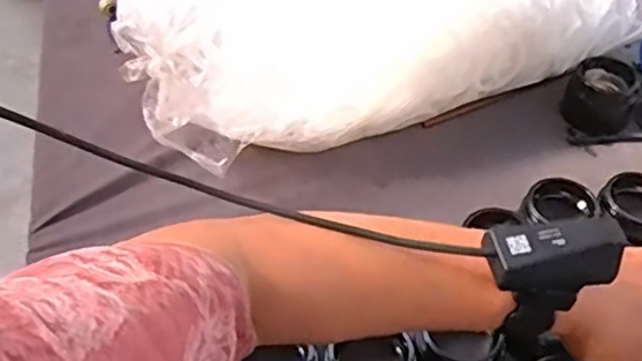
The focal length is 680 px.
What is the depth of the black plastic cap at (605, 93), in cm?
68.8
